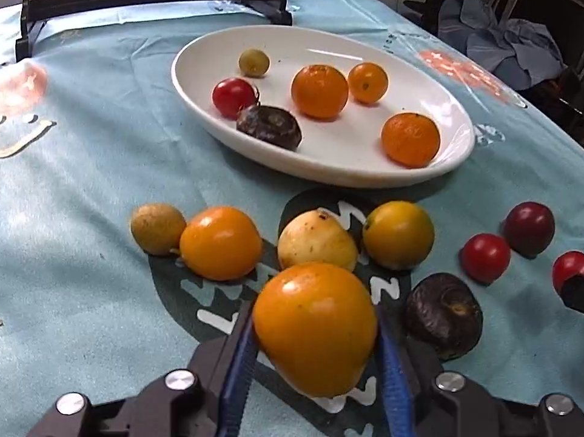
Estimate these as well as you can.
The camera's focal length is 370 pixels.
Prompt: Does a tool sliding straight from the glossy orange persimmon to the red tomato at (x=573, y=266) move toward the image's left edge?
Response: No

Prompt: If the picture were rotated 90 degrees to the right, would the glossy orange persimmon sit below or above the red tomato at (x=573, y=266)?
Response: Above

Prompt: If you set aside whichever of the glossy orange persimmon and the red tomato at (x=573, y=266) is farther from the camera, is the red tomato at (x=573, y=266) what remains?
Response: No

